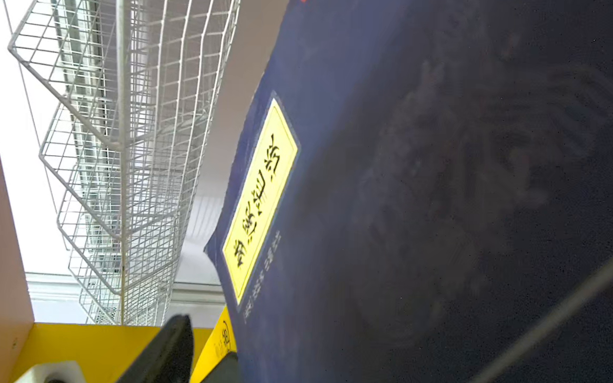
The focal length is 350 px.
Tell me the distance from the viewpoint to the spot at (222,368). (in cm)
18.0 centimetres.
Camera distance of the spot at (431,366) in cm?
8.1 centimetres.
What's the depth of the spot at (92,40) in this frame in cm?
29.2 centimetres.
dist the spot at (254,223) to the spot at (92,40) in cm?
26.1 centimetres.
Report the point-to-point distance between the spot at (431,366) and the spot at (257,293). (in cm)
7.4 centimetres.
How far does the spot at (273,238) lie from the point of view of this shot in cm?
13.2 centimetres.
